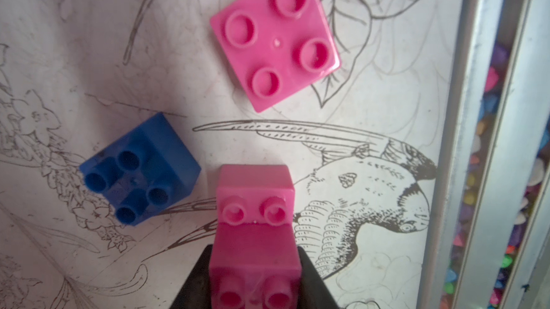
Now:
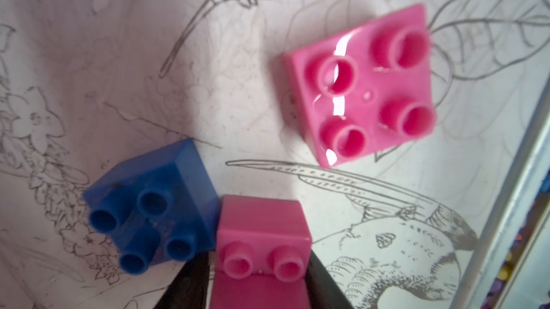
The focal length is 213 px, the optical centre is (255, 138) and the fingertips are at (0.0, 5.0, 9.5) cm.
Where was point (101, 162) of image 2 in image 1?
[92, 144]
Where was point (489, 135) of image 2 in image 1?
[420, 66]
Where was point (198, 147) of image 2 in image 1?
[167, 119]
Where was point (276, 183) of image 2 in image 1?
[239, 141]
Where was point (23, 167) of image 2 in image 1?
[34, 159]
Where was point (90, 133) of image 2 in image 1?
[80, 122]
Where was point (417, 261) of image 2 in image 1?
[382, 196]
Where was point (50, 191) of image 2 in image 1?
[58, 176]
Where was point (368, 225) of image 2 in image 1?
[329, 167]
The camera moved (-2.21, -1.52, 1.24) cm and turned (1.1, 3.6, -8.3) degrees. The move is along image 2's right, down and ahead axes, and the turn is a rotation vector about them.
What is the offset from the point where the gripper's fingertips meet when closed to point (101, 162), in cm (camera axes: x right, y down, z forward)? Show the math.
Same point in image 1: (92, 144)
Lens distortion: small
With the camera's turn undone = (92, 144) rotated by (-1.1, -3.6, 8.3) degrees = (70, 123)
Disparity in y = 123 − 162 = -39 px
Pixels from centre = 123 − 138 = -15 px
Depth = (focal length × move down − pixels from centre × move ahead) / disparity = (213 × (-1.52) − (-15) × 1.24) / (-39) = (-323.76 − (-18.6)) / (-39) = -305.16 / (-39) = 7.8 cm
Right of the camera = (x − centre x) × depth / focal length = (101 − 255) × 7.8 / 213 = -5.6 cm
Down from the camera = (y − centre y) × depth / focal length = (162 − 138) × 7.8 / 213 = 0.9 cm
From the fingertips = (right, down, depth) − fingertips = (-5.6, 0.9, 7.8) − (0.0, 5.0, 9.5) = (-5.6, -4.1, -1.7) cm
Is that point where the fingertips would close? no
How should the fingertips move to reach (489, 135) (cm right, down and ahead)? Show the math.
Same point in image 1: (420, 66)
Lens distortion: small
With the camera's turn undone = (420, 66) rotated by (-1.1, -3.6, 8.3) degrees = (407, 96)
Disparity in x = 407 − 489 = -82 px
Pixels from centre = 407 − 255 = 152 px
Depth = (focal length × move right − pixels from centre × move ahead) / disparity = (213 × (-2.21) − 152 × 1.24) / (-82) = (-470.73 − 188.48) / (-82) = -659.21 / (-82) = 8.0 cm
Right of the camera = (x − centre x) × depth / focal length = (489 − 255) × 8.0 / 213 = 8.8 cm
Down from the camera = (y − centre y) × depth / focal length = (135 − 138) × 8.0 / 213 = -0.1 cm
From the fingertips = (right, down, depth) − fingertips = (8.8, -0.1, 8.0) − (0.0, 5.0, 9.5) = (8.8, -5.1, -1.5) cm
Is that point where the fingertips would close? no
